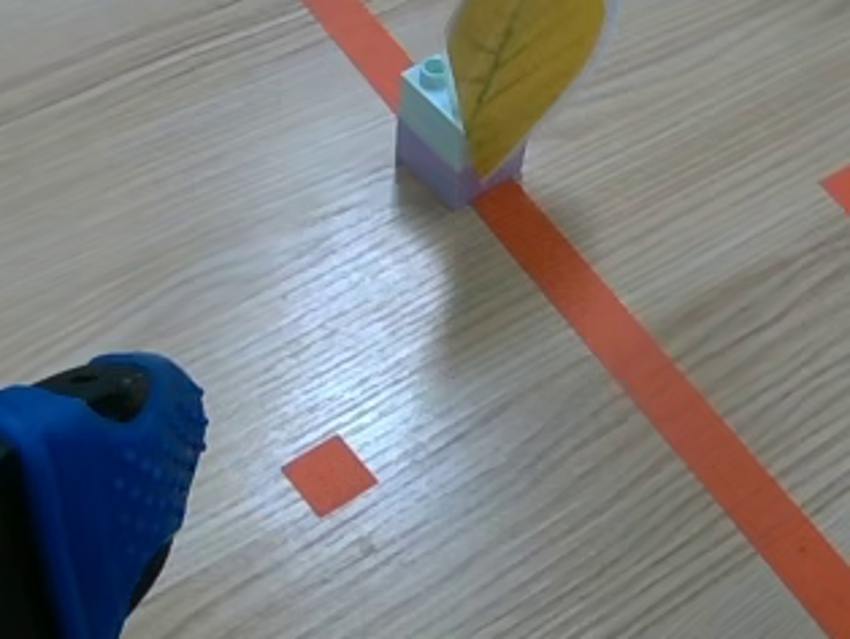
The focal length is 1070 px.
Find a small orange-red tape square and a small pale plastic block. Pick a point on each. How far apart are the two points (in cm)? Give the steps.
Small orange-red tape square: at (331, 472), depth ≈ 30.6 cm
Small pale plastic block: at (429, 125), depth ≈ 33.8 cm
Gap in the image plane ≈ 11.0 cm
Depth gap = 33.8 - 30.6 = 3.2 cm
Straight-line distance = √(gap in the image plane² + depth gap²) = √(11.0² + 3.2²) = 11.5 cm
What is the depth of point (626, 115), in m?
0.385
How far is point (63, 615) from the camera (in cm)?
9.8
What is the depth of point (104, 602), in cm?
10.4
